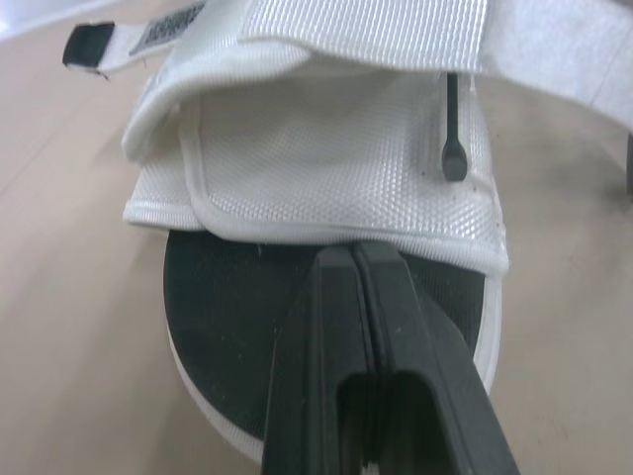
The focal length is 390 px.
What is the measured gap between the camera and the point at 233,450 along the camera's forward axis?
0.308 ft

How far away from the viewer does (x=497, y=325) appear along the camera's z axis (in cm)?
9.9

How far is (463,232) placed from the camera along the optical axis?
0.285 feet

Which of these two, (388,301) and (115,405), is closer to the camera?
(388,301)

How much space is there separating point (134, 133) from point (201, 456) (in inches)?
3.53

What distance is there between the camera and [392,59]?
0.077 meters

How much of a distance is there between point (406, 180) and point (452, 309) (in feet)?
0.105

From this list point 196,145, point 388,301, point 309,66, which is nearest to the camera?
point 388,301

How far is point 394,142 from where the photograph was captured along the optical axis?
10.0 centimetres

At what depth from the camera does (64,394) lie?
12.2cm

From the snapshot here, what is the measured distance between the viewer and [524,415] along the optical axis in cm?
8.8

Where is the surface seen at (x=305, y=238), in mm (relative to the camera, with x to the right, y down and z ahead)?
(-3, 0, 95)

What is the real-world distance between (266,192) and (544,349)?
81 mm

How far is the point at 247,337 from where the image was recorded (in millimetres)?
98

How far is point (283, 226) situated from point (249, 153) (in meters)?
0.027

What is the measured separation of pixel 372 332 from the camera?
59 mm

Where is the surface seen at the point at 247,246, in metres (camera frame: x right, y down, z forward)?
(-0.019, 0.002, 0.107)

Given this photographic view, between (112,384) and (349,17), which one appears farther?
(112,384)

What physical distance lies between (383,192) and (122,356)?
99 millimetres

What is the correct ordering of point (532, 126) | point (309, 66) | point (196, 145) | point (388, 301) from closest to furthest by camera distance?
point (388, 301), point (309, 66), point (196, 145), point (532, 126)

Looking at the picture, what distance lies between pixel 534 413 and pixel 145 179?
0.123 meters

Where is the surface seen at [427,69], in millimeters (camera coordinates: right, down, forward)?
(22, -33, 76)

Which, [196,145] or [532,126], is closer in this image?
[196,145]
